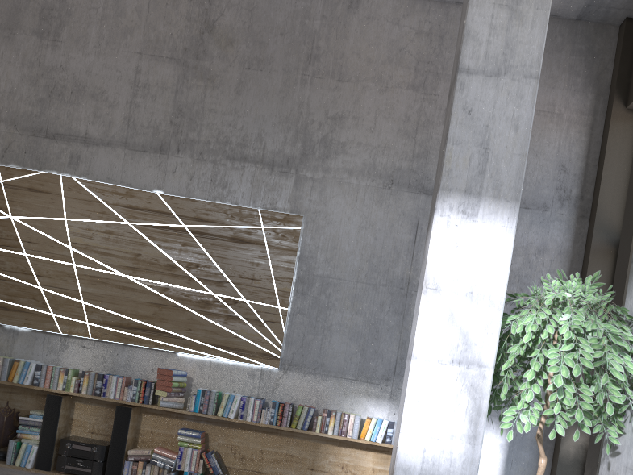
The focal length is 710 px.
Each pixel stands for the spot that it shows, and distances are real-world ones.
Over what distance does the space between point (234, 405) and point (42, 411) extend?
1900mm

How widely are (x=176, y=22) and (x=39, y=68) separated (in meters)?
1.45

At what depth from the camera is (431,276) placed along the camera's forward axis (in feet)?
11.4

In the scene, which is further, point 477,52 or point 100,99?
point 100,99

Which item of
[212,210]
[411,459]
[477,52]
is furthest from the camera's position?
[212,210]

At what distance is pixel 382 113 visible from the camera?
716cm

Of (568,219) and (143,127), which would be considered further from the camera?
(143,127)

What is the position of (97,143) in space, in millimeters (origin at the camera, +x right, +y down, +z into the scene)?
(-2176, -908, 7337)

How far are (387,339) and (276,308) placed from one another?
113 cm

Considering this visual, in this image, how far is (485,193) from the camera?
11.5 feet

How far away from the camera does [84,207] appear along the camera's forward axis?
700 cm

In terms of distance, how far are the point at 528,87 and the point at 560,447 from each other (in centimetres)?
401

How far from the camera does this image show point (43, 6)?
25.0 ft

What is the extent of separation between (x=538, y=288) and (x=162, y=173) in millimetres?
4452

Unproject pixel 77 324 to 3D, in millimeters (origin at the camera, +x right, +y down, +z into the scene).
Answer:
(-2339, 855, 6954)

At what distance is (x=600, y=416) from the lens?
3.58 metres

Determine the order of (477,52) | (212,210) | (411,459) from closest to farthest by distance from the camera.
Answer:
(411,459) → (477,52) → (212,210)

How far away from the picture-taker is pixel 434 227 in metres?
3.51

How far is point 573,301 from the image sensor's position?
136 inches

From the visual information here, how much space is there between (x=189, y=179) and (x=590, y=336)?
15.6 feet

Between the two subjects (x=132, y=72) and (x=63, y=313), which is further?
(x=132, y=72)

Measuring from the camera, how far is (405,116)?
714 cm

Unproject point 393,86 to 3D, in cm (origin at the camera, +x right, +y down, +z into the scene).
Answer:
(76, -146, 720)
